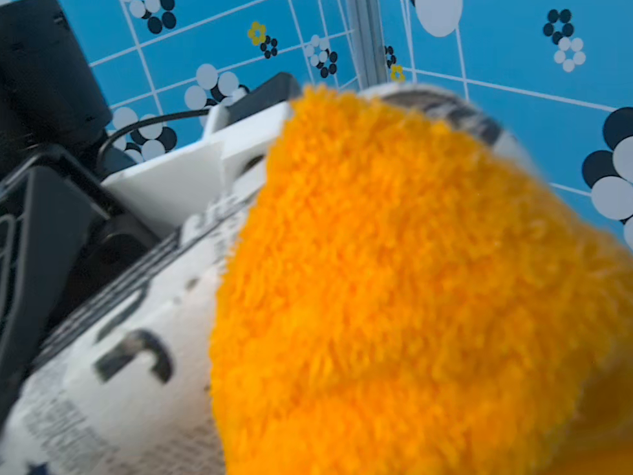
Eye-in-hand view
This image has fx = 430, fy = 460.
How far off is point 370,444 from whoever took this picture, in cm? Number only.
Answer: 5
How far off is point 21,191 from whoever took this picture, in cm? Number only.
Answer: 12
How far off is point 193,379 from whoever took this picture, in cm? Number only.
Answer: 8
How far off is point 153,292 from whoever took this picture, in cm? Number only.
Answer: 8
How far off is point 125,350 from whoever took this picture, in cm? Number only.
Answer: 8
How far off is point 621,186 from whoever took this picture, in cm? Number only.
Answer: 56
